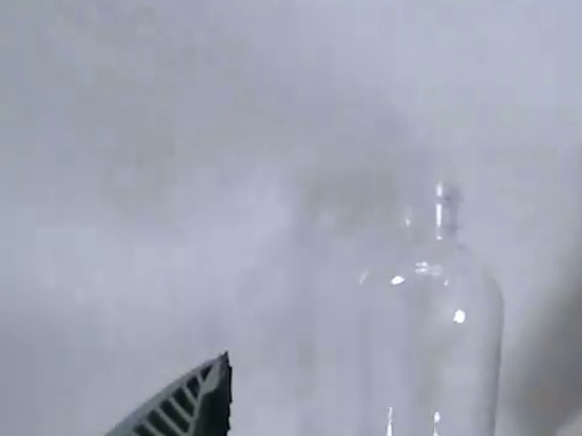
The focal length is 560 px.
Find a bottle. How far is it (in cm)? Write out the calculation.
Pixel: (396, 424)
Opposite edges: (312, 377), (495, 392)
Size in the image = √((495 - 312)² + (392 - 377)²) = 184 px
Physical size ≈ 5.7 cm
Depth = focal length × physical size / size in the image = 560 × 5.7 / 184 = 17.3 cm
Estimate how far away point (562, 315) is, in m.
0.168
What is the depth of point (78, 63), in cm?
14.5
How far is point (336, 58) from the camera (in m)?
0.148
